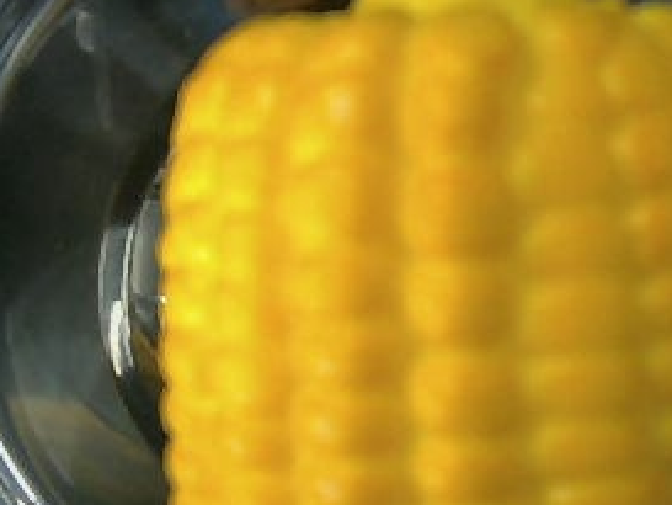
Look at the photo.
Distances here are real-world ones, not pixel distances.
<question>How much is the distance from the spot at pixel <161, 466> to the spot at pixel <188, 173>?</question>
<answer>165 mm.</answer>
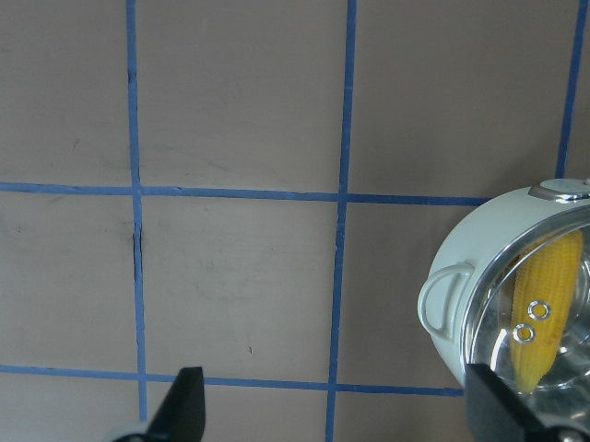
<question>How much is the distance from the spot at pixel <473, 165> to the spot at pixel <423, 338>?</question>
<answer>213 mm.</answer>
